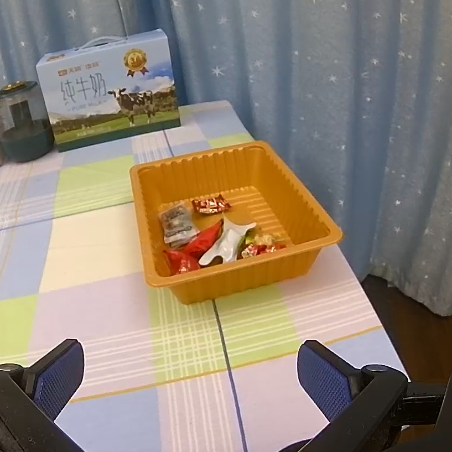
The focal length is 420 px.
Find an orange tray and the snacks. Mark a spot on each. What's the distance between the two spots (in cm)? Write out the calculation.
Orange tray: at (313, 204), depth ≈ 48.9 cm
Snacks: at (211, 235), depth ≈ 52.7 cm
Difference across the image ≈ 12.8 cm
Depth difference = 52.7 - 48.9 = 3.8 cm
Total distance = √(difference across the image² + depth difference²) = √(12.8² + 3.8²) = 13.4 cm
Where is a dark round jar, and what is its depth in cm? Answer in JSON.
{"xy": [21, 121], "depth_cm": 82.0}
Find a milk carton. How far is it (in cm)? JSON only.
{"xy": [109, 91], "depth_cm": 81.6}
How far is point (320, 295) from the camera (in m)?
0.46
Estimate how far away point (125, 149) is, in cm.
83.2
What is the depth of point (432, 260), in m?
1.21
